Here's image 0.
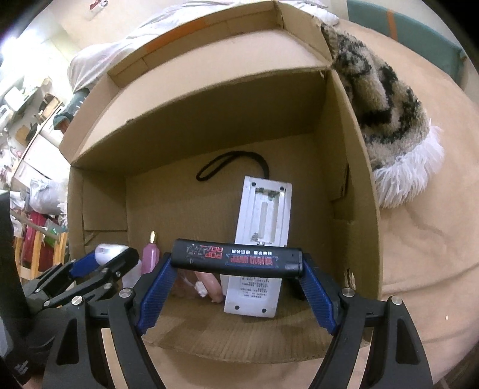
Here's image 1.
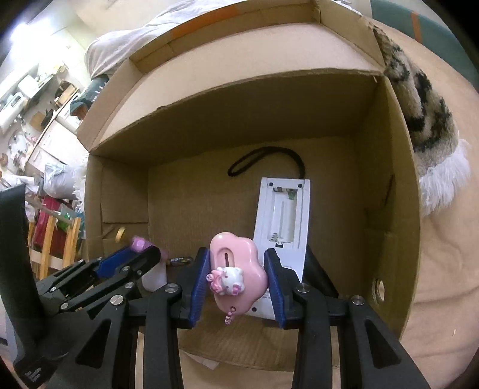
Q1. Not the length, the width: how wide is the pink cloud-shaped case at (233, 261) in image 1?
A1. 3.2 centimeters.

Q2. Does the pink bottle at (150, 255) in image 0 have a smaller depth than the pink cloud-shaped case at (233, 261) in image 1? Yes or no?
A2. No.

